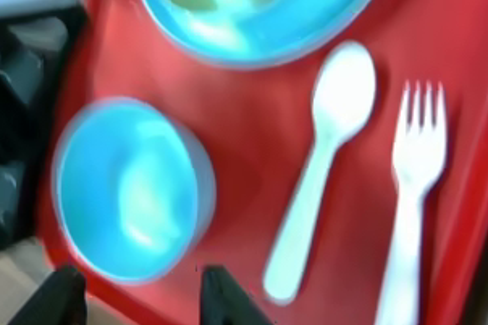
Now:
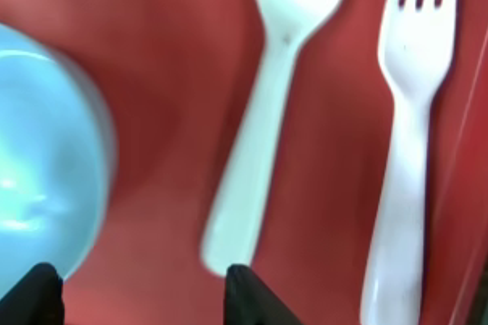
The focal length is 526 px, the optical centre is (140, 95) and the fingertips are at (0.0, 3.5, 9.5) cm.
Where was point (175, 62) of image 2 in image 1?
[260, 147]
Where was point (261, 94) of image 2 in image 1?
[308, 174]
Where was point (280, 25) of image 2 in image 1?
[325, 131]
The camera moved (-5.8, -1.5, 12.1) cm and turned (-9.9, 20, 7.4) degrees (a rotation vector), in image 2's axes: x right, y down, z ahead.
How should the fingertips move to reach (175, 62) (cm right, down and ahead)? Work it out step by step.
Match in image 1: (260, 147)
Lens distortion: small
With the camera's turn undone = (260, 147) rotated by (9.9, -20, -7.4) degrees = (74, 51)
Shift in x = 74 − 175 = -101 px
Pixels from centre = 74 − 140 = -66 px
Depth = (focal length × move right − pixels from centre × move ahead) ÷ shift = (526 × (-5.8) − (-66) × 12.1) ÷ (-101) = (-3050.8 − (-798.6)) ÷ (-101) = -2252.2 ÷ (-101) = 22.3 cm
Right of the camera = (x − centre x) × depth ÷ focal length = (175 − 140) × 22.3 ÷ 526 = 1.5 cm
Down from the camera = (y − centre y) × depth ÷ focal length = (62 − 95) × 22.3 ÷ 526 = -1.4 cm
From the fingertips = (right, down, depth) − fingertips = (1.5, -1.4, 22.3) − (0.0, 3.5, 9.5) = (1.5, -4.9, 12.8) cm
Between the fingers? no
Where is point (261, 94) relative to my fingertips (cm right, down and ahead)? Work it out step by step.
Match in image 1: (308, 174)
Lens distortion: small
With the camera's turn undone = (308, 174) rotated by (9.9, -20, -7.4) degrees = (121, 71)
Shift in x = 121 − 261 = -140 px
Pixels from centre = 121 − 140 = -19 px
Depth = (focal length × move right − pixels from centre × move ahead) ÷ shift = (526 × (-5.8) − (-19) × 12.1) ÷ (-140) = (-3050.8 − (-229.9)) ÷ (-140) = -2820.9 ÷ (-140) = 20.1 cm
Right of the camera = (x − centre x) × depth ÷ focal length = (261 − 140) × 20.1 ÷ 526 = 4.6 cm
Down from the camera = (y − centre y) × depth ÷ focal length = (94 − 95) × 20.1 ÷ 526 = 0.0 cm
From the fingertips = (right, down, depth) − fingertips = (4.6, 0.0, 20.1) − (0.0, 3.5, 9.5) = (4.6, -3.5, 10.6) cm
Between the fingers? no
